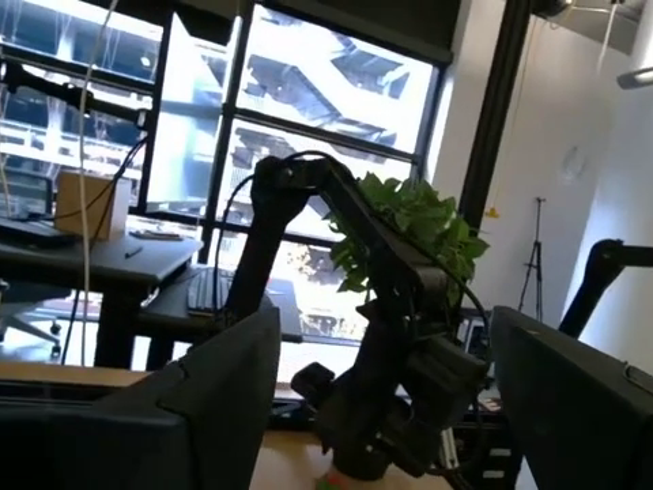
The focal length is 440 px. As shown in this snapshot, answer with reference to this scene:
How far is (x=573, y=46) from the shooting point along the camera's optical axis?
304.9 cm

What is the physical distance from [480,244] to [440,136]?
2.751 metres

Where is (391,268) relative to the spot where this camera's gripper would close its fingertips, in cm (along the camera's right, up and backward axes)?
(5.7, -0.6, -37.0)

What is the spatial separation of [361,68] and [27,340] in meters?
2.749

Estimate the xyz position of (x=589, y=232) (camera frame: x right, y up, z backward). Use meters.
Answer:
(1.741, 0.085, -2.835)

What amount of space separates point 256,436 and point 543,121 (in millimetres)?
3519

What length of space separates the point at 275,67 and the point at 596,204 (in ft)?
7.762

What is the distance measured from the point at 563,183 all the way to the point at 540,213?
27.4cm

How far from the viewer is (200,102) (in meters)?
1.125

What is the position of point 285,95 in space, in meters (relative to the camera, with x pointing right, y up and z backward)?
(-0.293, 1.063, -3.160)

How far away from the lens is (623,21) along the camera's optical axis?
2968mm

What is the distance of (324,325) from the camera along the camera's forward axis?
3.451 metres

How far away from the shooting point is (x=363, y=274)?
0.606 meters

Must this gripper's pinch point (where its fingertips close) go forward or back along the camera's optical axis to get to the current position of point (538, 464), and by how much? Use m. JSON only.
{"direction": "back", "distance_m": 0.030}

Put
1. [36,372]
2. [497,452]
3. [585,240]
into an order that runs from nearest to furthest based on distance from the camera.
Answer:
[36,372]
[497,452]
[585,240]

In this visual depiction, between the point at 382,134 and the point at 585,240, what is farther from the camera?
the point at 382,134

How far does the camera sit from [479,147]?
706 mm

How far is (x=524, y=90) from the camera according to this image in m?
3.054

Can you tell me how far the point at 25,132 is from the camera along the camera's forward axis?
2.917 m

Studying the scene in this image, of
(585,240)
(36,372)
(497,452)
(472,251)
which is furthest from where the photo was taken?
(585,240)

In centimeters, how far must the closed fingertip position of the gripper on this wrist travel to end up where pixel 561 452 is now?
4.7

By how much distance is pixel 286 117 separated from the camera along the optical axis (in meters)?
3.182

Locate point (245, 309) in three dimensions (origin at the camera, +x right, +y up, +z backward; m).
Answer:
(-0.119, -0.096, -0.655)

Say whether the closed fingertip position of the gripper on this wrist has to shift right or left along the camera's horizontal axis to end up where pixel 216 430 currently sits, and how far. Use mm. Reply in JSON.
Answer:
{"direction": "left", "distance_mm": 31}

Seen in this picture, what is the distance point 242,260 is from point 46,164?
2.915 meters
